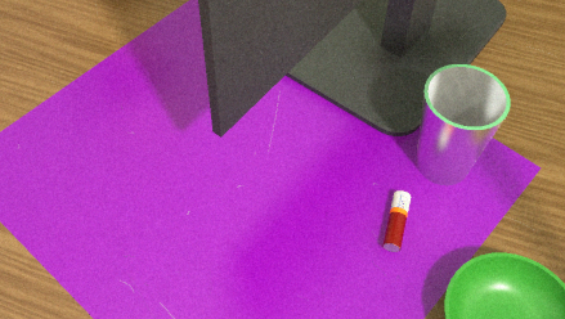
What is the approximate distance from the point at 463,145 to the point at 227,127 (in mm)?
184

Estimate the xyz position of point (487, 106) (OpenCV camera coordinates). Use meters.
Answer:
(0.166, -0.043, 0.546)

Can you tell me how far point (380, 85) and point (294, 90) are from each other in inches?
3.21

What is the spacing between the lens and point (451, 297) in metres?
0.507

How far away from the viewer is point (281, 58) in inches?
19.27

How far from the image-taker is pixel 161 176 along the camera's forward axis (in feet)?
1.914

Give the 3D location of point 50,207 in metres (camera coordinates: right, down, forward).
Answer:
(-0.193, 0.040, 0.565)

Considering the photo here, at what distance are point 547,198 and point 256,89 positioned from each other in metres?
0.274

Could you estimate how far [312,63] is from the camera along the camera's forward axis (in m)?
0.645

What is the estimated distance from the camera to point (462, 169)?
558mm

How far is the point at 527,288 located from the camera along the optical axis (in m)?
0.523

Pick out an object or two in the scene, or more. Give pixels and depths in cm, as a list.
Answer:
- battery (397,221): 54.7 cm
- cup (465,107): 56.5 cm

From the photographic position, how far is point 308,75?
0.637 metres

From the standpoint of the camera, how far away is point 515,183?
1.921 ft

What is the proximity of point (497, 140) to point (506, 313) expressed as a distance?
163 mm
